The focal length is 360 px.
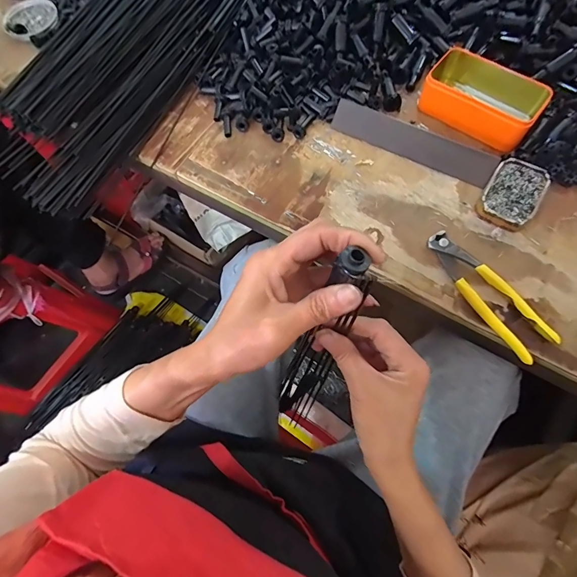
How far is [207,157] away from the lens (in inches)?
19.40

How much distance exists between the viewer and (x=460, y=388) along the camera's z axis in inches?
16.16

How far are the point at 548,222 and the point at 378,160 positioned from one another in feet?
0.716

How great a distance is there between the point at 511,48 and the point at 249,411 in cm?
62.4

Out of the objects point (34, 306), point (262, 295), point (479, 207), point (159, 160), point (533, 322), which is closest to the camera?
point (262, 295)

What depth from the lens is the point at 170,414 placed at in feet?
1.024

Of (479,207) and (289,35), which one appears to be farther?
(289,35)

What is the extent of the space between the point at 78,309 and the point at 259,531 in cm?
90.5

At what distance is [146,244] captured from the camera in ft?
3.493

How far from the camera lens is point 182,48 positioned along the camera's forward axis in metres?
0.518

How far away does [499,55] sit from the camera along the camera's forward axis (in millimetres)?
510

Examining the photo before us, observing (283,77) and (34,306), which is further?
(34,306)

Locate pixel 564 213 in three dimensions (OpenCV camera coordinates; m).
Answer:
(0.332, -0.090, 0.430)

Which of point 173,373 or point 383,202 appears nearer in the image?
point 173,373

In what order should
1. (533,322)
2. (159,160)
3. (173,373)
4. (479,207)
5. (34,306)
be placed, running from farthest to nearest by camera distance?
(34,306), (159,160), (479,207), (533,322), (173,373)

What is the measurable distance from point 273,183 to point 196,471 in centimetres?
36.7

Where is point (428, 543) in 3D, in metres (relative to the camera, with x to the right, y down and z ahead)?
(0.111, 0.203, 0.284)

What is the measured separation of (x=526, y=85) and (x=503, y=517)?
667mm

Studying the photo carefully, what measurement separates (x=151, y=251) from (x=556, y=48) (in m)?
0.988

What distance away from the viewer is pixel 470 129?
0.469 meters

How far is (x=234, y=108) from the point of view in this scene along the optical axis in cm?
50.9

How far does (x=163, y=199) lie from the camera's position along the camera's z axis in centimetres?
111.4

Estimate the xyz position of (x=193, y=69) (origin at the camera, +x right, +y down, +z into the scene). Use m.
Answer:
(-0.139, -0.321, 0.524)
